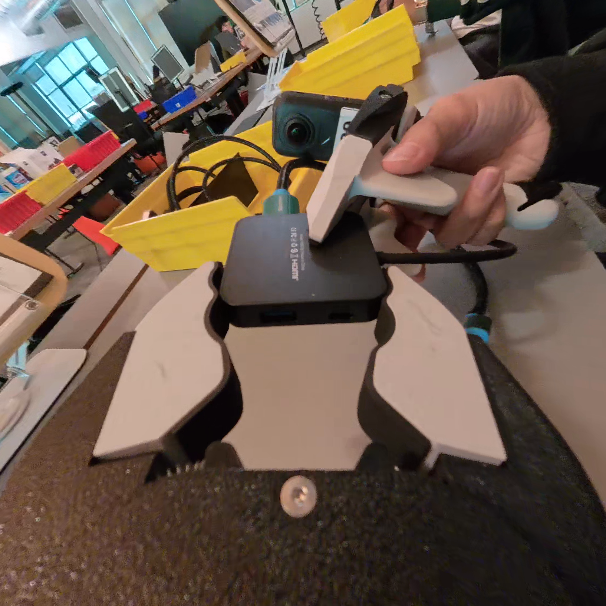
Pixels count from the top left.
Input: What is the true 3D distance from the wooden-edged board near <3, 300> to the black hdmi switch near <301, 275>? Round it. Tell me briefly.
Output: The distance is about 41 cm.
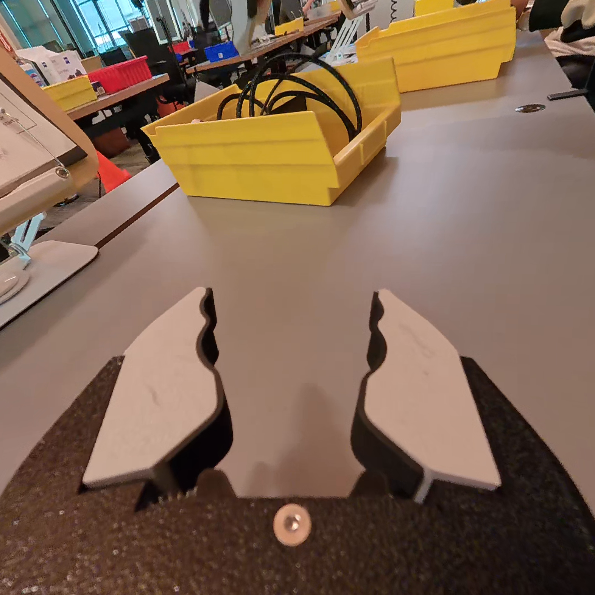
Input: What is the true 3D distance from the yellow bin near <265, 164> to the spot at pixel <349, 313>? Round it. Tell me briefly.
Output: The distance is about 23 cm.
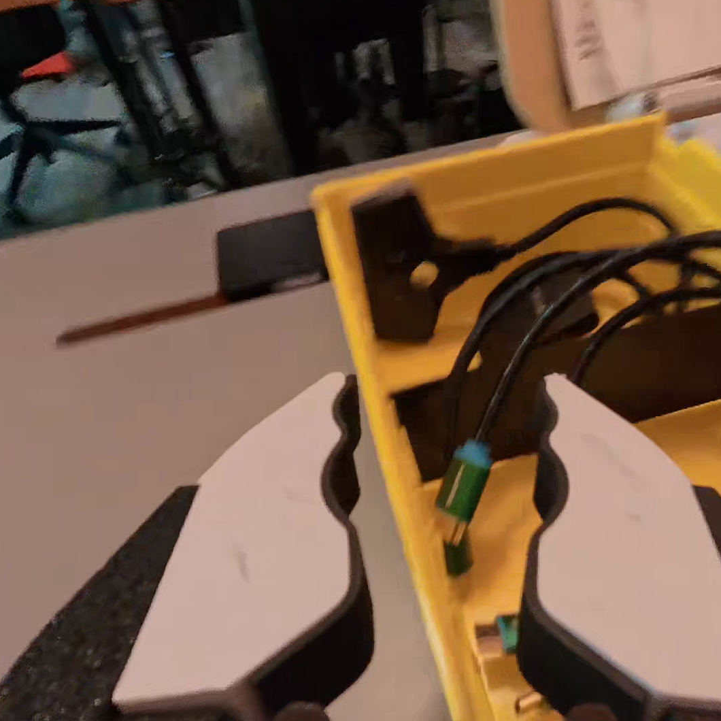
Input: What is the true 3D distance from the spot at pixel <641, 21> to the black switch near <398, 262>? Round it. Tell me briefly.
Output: The distance is about 20 cm.
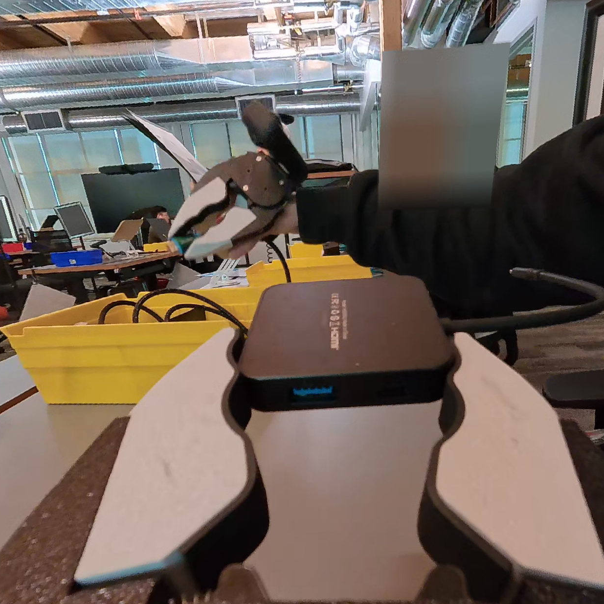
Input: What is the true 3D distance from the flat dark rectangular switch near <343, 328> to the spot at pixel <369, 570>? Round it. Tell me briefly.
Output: The distance is about 17 cm.
